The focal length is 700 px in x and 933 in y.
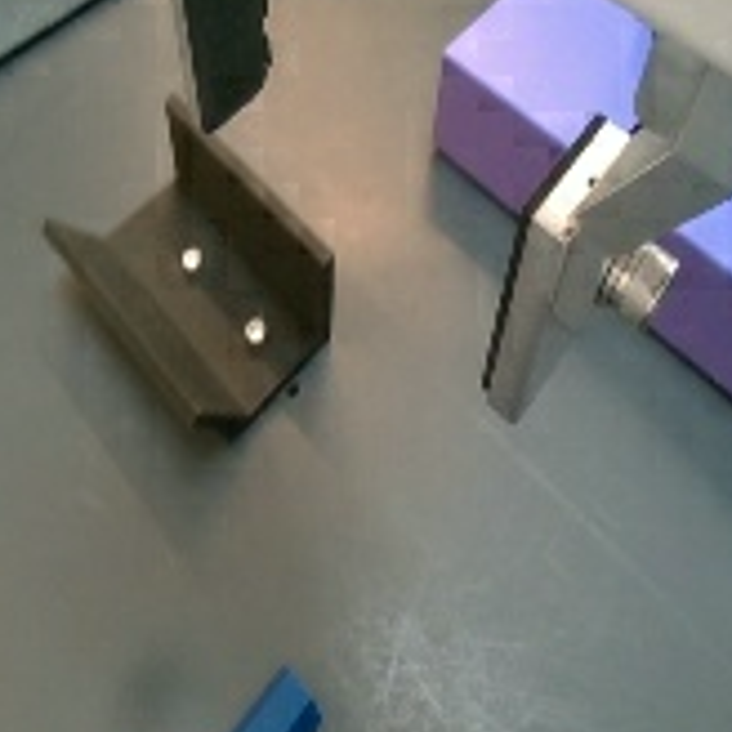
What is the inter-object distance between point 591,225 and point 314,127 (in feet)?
1.125

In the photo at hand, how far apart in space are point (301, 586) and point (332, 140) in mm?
213

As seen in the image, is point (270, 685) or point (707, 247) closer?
point (270, 685)

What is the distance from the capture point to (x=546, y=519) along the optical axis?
0.325 m

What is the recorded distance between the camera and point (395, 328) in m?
0.366

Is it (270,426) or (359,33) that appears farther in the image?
(359,33)

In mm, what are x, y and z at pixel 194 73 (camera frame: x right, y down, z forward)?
(-41, -53, 164)

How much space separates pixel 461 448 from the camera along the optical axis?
1.110 ft

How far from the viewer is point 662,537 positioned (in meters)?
0.325

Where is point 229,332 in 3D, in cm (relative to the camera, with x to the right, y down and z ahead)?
(-6.9, -1.3, 35.0)

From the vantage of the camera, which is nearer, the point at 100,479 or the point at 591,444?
the point at 100,479

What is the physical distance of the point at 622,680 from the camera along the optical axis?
0.295 metres

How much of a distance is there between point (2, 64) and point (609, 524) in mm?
419

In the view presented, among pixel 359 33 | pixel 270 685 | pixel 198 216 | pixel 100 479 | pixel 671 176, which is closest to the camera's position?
pixel 671 176

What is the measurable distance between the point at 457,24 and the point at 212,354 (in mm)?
259

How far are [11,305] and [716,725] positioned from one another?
362 mm

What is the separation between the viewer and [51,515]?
1.013 ft

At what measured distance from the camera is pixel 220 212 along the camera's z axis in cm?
37.1

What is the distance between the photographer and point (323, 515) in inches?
12.53

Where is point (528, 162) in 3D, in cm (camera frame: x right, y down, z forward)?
(8.6, -8.1, 37.6)

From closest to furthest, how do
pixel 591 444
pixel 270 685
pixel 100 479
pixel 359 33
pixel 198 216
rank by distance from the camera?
pixel 270 685, pixel 100 479, pixel 591 444, pixel 198 216, pixel 359 33

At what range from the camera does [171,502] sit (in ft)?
1.036

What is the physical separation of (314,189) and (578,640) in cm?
22.9
